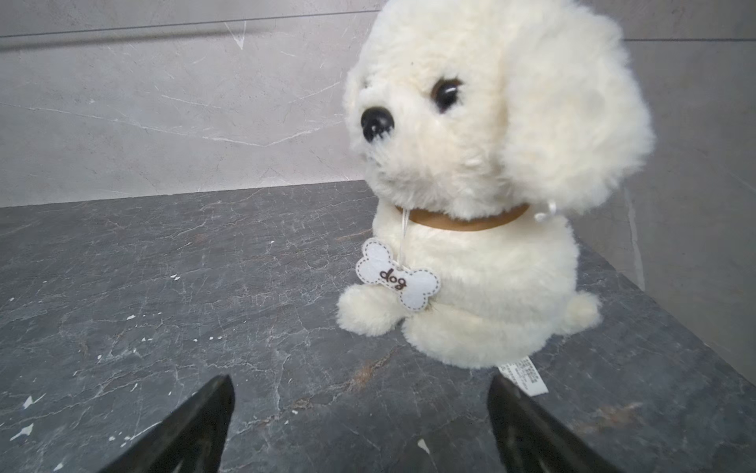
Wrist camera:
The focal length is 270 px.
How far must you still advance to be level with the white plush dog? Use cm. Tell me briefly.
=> 6.1 cm.
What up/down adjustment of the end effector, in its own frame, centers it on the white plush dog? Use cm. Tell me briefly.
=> 5.2 cm up.
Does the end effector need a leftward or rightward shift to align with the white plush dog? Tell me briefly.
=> Confirmed: right.
